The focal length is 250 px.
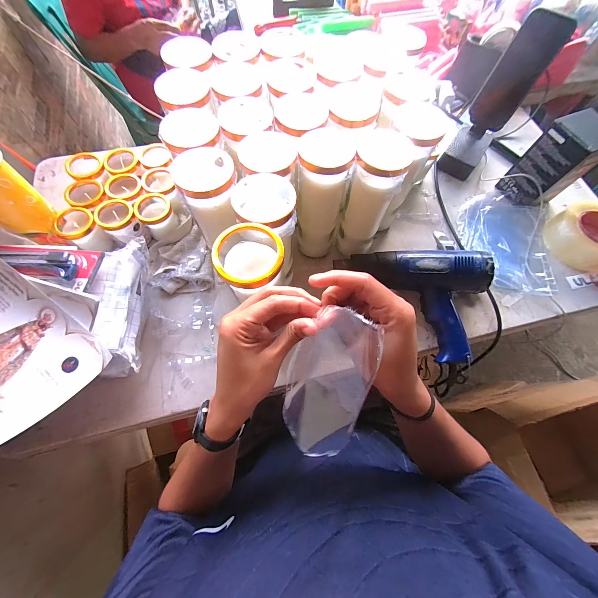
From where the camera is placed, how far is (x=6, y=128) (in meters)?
0.621

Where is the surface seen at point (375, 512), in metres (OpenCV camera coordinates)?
(0.069, 0.193, 0.229)

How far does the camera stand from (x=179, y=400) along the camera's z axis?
0.397 metres

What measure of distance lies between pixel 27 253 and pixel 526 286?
79.1cm

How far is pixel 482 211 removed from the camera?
53.2 cm

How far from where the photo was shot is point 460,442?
1.045ft

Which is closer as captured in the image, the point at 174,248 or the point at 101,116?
the point at 174,248

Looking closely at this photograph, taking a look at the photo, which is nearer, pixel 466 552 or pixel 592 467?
pixel 466 552

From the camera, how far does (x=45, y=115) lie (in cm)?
78.5

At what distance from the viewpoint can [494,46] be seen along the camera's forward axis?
24.07 inches

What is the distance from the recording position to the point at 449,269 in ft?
1.330

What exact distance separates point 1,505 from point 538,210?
1.088 meters

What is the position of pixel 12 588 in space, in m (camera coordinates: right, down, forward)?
(-0.442, 0.445, 0.390)

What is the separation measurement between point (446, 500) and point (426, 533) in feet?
0.219

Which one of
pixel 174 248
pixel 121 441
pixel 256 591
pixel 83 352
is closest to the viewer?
pixel 256 591

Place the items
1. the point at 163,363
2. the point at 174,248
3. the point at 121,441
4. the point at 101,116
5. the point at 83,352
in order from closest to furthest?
the point at 83,352, the point at 163,363, the point at 174,248, the point at 121,441, the point at 101,116

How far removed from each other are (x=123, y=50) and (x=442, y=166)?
1.124m

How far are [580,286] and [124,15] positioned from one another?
1.444 meters

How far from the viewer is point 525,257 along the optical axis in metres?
0.499

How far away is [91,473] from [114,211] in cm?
60.8

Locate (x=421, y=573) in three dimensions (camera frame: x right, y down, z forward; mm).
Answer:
(85, 190, 175)

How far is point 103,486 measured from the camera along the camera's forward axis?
0.617m

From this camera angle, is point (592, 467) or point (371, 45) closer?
point (371, 45)
